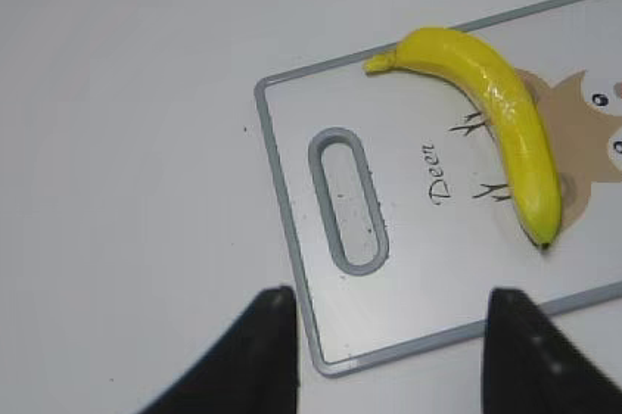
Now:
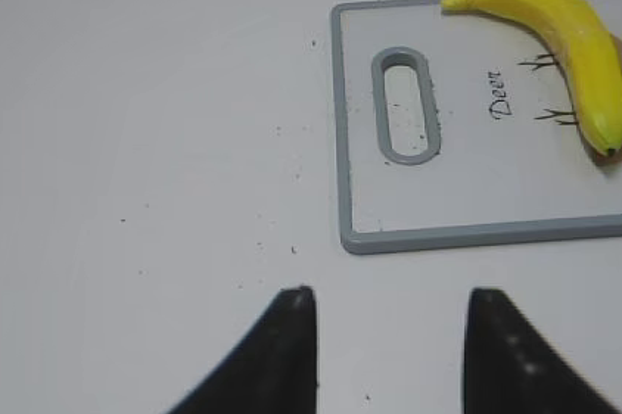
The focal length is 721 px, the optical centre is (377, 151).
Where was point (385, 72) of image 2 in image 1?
[322, 156]
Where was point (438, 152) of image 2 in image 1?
[388, 255]
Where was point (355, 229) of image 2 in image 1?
[326, 358]
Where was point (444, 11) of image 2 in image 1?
[368, 73]
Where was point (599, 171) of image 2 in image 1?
[536, 250]
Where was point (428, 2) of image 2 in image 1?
[350, 60]
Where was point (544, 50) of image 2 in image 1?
[472, 108]
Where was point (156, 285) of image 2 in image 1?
out of view
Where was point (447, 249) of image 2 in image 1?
[411, 360]
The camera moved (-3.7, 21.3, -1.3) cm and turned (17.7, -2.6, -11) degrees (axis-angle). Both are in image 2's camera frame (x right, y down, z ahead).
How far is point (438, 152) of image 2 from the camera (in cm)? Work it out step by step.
In image 1: (388, 255)
Lens distortion: small
Without the rotation = (388, 255) rotated by (-17.7, 2.6, 11) degrees = (379, 504)
Shift in y = 504 - 152 = 352 px
Pixels from centre = 504 - 151 = 353 px
Depth = (focal length * move down - pixels from centre * move ahead) / shift = (721 * 21.3 - 353 * (-1.3)) / 352 = (15357.3 - (-458.9)) / 352 = 15816.2 / 352 = 44.9 cm
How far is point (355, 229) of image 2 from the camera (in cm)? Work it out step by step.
In image 1: (326, 358)
Lens distortion: small
Without the rotation = (326, 358) rotated by (-17.7, 2.6, 11) degrees = (286, 616)
Shift in y = 616 - 229 = 387 px
Pixels from centre = 616 - 151 = 465 px
Depth = (focal length * move down - pixels from centre * move ahead) / shift = (721 * 21.3 - 465 * (-1.3)) / 387 = (15357.3 - (-604.5)) / 387 = 15961.8 / 387 = 41.2 cm
